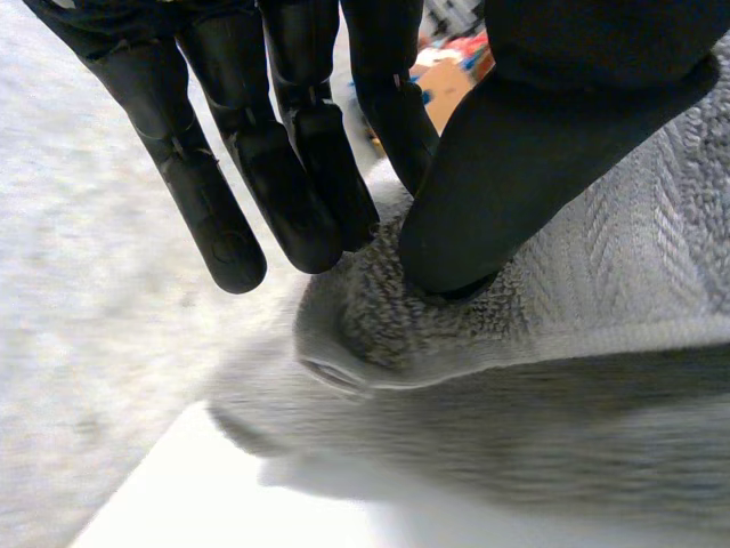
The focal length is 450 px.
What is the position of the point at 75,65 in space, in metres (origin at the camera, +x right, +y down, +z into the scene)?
(-0.442, -0.323, 0.676)

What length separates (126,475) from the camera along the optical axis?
497 mm

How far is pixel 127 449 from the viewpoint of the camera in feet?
1.67

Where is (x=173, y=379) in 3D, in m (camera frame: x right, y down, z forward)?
(-0.251, 0.133, 0.582)

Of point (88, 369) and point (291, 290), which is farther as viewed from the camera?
point (291, 290)

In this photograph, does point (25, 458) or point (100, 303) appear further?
point (100, 303)

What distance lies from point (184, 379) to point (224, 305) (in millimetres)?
135

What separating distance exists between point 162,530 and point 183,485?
4.4 centimetres

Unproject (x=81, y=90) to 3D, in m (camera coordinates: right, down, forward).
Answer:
(-0.426, -0.280, 0.664)

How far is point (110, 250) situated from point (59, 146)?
16.1 centimetres

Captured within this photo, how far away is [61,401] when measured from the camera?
48.4 centimetres

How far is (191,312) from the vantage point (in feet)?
2.10

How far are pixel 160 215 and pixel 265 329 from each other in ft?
0.78

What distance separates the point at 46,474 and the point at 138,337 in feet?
0.58

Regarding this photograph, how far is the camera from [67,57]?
0.67 m

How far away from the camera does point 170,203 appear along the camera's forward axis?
2.279ft

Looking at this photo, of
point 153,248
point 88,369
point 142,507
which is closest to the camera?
point 142,507

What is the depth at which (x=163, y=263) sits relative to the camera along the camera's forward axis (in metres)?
0.64

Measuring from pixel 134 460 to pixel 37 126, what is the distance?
45.5cm

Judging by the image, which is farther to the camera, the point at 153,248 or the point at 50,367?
the point at 153,248

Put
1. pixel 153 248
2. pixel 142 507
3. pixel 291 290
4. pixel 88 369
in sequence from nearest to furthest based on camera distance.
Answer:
pixel 142 507, pixel 88 369, pixel 153 248, pixel 291 290

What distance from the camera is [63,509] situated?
44.7 cm

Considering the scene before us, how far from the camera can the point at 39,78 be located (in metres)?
0.62
